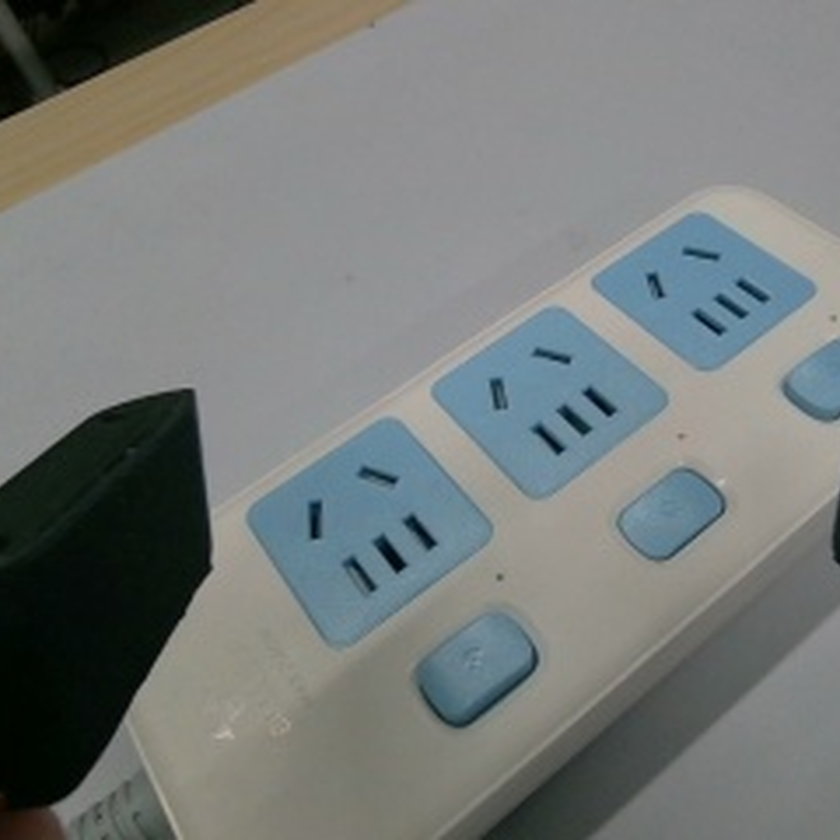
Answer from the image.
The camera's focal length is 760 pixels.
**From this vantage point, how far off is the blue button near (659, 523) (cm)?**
12.9 cm

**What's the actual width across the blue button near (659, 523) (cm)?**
1.0 cm

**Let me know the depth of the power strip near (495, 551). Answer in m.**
0.129 m

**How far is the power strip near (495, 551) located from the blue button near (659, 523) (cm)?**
2.8 cm

